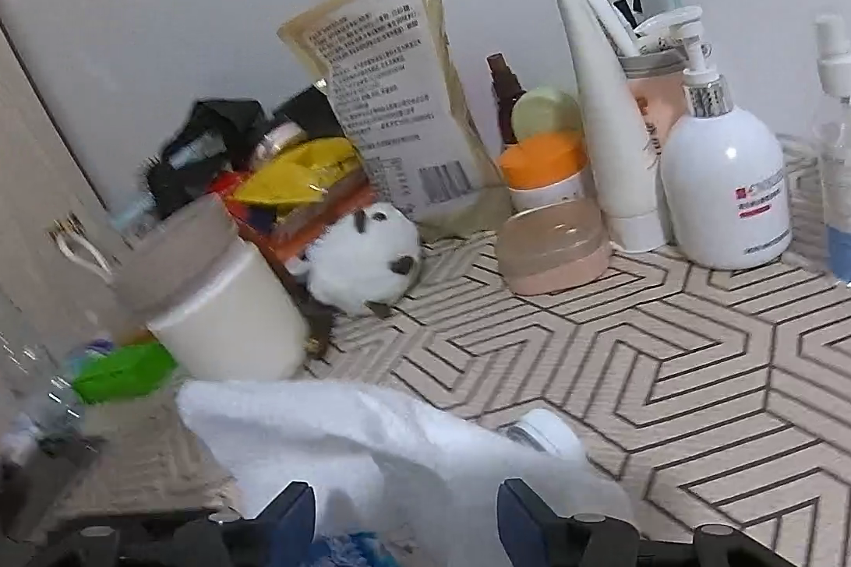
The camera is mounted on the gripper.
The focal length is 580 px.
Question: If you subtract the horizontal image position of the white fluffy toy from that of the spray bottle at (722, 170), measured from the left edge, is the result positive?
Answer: Yes

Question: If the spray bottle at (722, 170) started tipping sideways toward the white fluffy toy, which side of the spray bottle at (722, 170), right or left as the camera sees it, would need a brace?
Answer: Left

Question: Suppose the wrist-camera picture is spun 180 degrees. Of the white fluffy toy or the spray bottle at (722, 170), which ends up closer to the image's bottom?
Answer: The spray bottle

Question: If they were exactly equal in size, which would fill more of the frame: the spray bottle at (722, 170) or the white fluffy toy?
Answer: The spray bottle

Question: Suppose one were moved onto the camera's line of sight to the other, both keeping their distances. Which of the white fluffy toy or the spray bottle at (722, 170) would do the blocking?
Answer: The spray bottle

